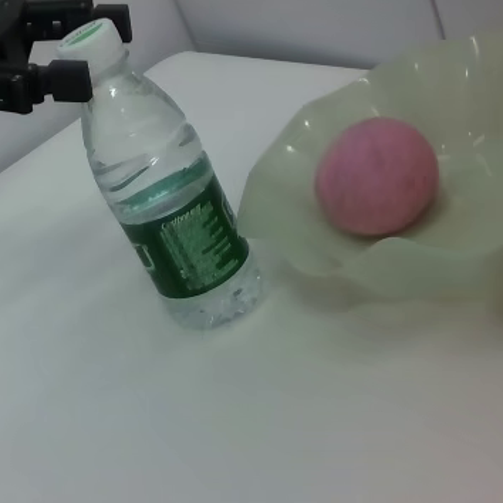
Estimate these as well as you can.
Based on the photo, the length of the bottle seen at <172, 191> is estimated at 18.0 centimetres.
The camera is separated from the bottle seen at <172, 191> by 44.3 centimetres.
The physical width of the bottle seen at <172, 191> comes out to 5.8 centimetres.
